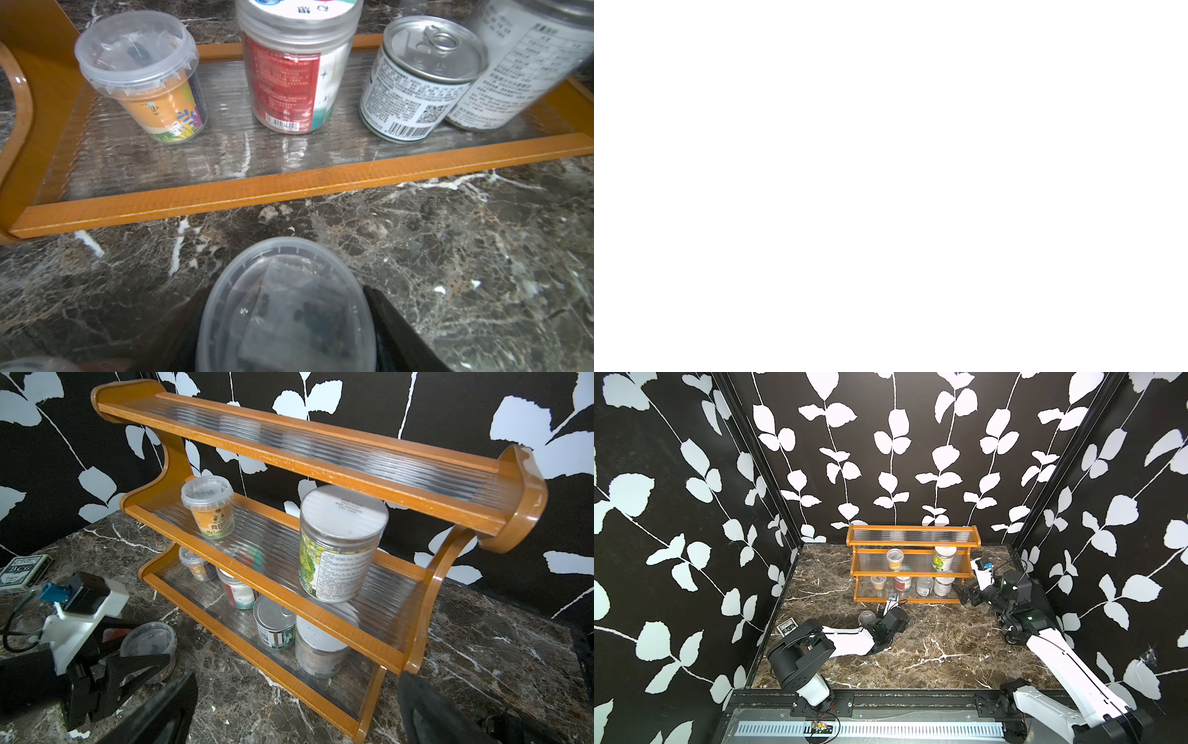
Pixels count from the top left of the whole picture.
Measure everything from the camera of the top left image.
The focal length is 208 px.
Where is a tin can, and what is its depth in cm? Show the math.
Position in the image: (417, 80)
Endpoints: (373, 64), (462, 95)
Span in the image = √((462 − 373)² + (95 − 64)²) = 94 px
Real span ≈ 6.7 cm
Depth = focal length × real span ÷ span in the image = 208 × 6.7 ÷ 94 = 14.8 cm
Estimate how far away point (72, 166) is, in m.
0.181
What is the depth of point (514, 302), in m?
0.148
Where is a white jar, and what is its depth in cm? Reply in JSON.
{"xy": [528, 64], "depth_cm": 14.5}
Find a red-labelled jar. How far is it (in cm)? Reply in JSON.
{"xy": [290, 71], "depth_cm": 14.0}
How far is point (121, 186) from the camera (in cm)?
17.5
